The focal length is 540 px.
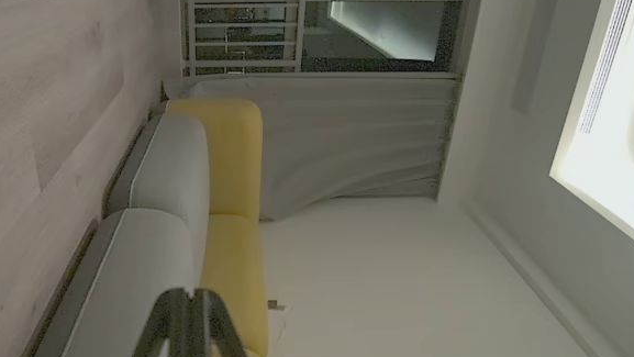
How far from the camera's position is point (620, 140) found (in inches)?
136.46

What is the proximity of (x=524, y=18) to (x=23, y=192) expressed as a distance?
3779mm

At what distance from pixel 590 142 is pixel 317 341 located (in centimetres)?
208.3

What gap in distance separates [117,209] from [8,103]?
2.850 ft

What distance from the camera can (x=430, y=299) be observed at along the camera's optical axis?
331.9 centimetres

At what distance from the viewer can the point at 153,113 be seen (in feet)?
10.263

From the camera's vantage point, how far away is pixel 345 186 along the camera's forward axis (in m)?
4.219

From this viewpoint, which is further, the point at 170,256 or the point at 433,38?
the point at 433,38

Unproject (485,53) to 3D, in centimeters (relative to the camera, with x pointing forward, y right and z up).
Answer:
(417.9, 113.8, 86.2)

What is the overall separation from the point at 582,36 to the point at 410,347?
222.4cm

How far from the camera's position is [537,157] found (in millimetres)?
4036

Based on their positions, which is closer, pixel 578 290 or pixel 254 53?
pixel 578 290

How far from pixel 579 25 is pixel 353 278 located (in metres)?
2.082

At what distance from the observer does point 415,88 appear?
13.623ft

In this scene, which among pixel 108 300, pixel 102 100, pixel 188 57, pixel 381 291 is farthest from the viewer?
pixel 188 57

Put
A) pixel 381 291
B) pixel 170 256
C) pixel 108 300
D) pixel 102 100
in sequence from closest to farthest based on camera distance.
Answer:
pixel 108 300 → pixel 170 256 → pixel 102 100 → pixel 381 291

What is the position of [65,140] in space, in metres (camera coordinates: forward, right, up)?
(1.538, -0.755, 0.125)

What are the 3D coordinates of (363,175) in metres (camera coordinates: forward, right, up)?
(4.234, 0.327, 0.020)

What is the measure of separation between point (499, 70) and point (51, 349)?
381.1 cm

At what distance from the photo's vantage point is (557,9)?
396.5 centimetres

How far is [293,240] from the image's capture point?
374.0 centimetres

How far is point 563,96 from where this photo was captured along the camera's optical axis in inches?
151.95
